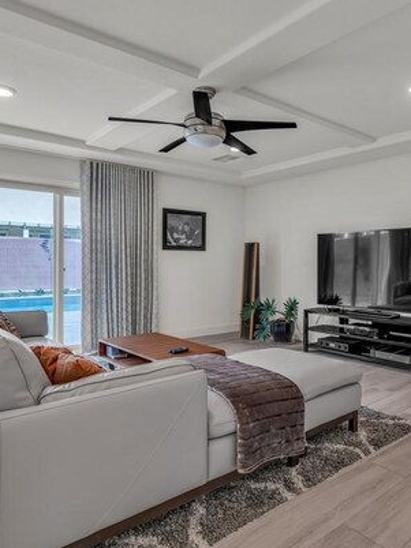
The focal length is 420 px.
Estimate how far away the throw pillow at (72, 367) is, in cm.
176.6
